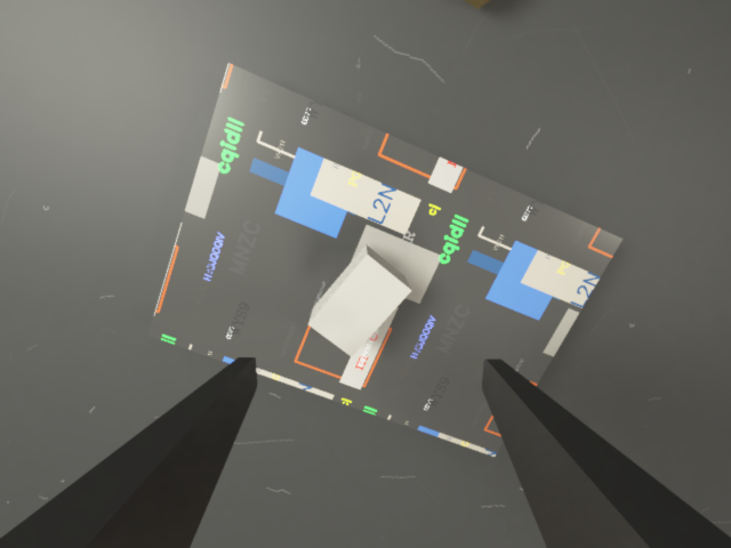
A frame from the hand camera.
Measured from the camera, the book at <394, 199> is 0.178 m away.
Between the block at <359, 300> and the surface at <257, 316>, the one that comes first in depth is the block at <359, 300>.
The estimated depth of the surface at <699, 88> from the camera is 0.188 m.
